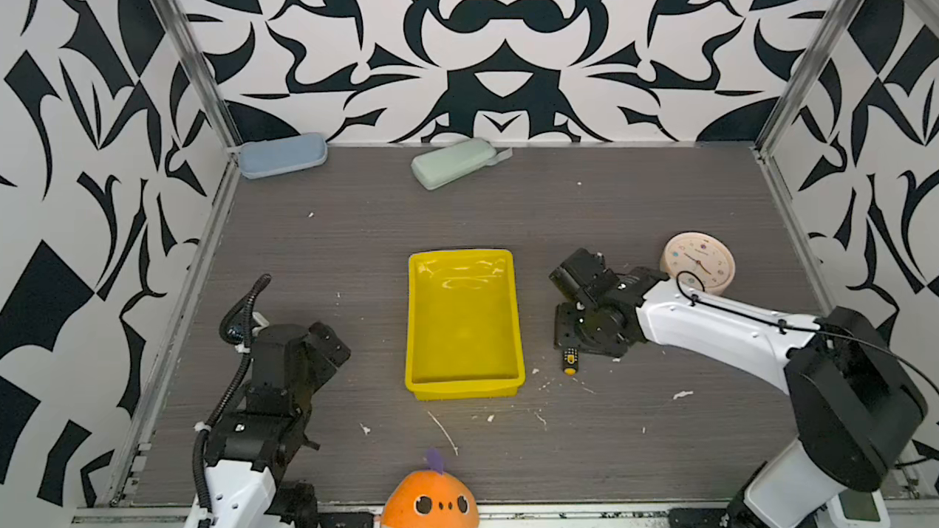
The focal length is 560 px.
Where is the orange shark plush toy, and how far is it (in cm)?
(429, 519), 69.6 cm
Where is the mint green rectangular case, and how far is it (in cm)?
(434, 170), 116.4 cm
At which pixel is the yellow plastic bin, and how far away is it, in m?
(463, 341), 0.938 m
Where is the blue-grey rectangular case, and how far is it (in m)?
(268, 157), 1.190 m
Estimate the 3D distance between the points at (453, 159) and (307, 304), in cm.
41.4
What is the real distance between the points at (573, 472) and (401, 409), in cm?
27.5
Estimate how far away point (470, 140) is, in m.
1.244
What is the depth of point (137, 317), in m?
0.926
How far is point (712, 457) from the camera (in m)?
0.823
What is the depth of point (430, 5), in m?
1.030
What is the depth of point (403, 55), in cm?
110.5
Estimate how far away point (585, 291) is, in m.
0.708
